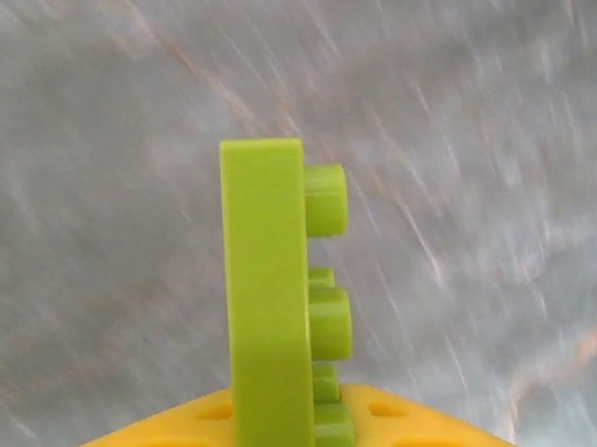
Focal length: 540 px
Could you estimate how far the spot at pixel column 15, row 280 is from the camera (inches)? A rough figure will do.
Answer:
6 inches.
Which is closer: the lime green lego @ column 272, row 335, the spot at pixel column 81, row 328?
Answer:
The lime green lego @ column 272, row 335.
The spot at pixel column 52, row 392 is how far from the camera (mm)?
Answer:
162 millimeters.
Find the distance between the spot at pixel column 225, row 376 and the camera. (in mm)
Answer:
164 millimeters.
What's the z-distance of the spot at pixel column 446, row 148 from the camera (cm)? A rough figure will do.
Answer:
17 centimeters.
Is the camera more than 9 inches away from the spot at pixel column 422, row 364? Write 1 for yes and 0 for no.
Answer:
0
